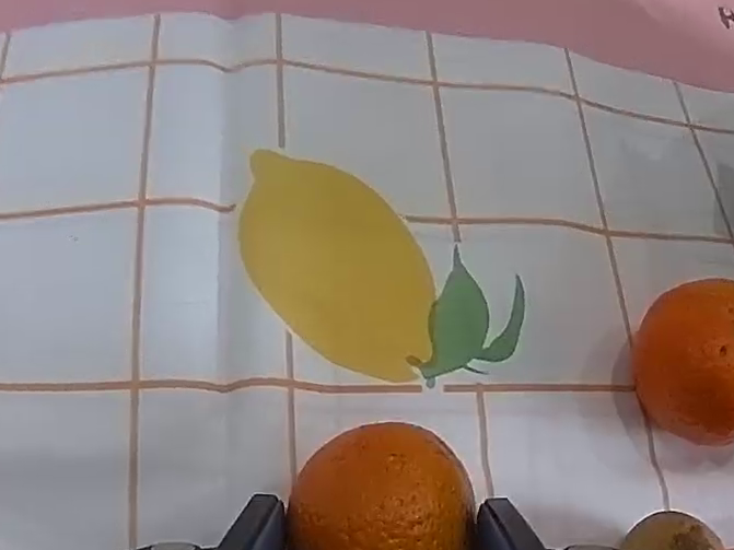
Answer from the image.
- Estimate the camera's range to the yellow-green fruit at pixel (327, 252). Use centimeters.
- Around 21.2 centimeters.
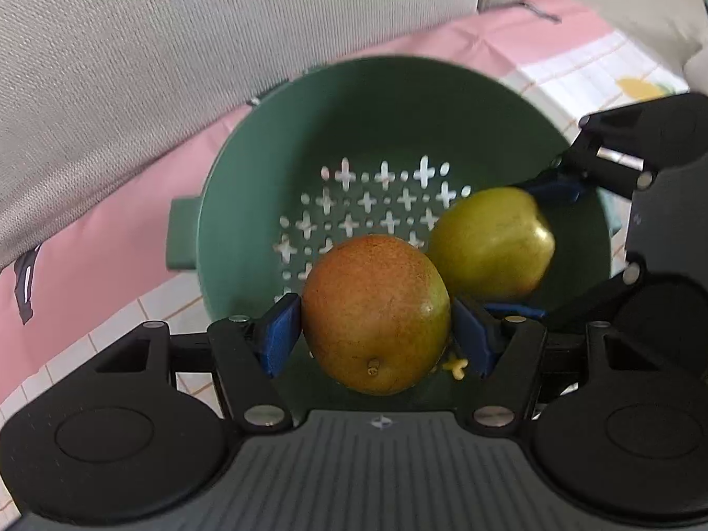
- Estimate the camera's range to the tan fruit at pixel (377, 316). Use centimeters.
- Around 11.8 centimeters.
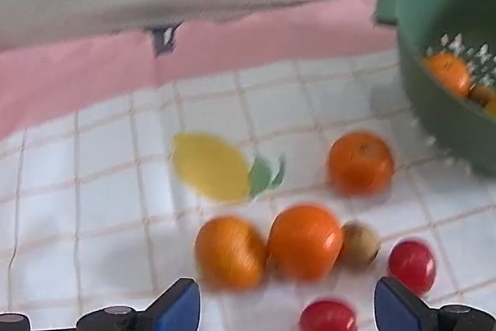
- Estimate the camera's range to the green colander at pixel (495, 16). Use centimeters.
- Around 40.4 centimeters.
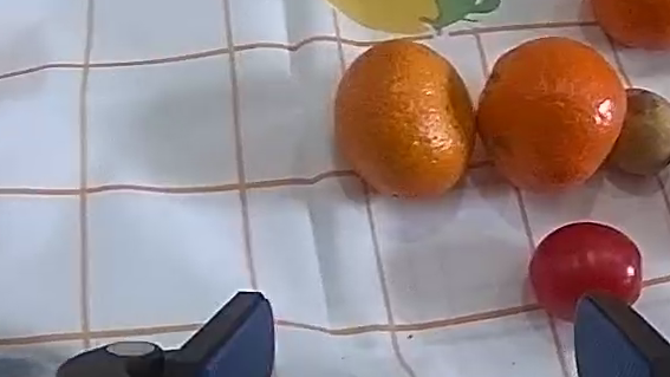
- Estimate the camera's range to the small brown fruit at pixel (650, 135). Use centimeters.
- Around 27.1 centimeters.
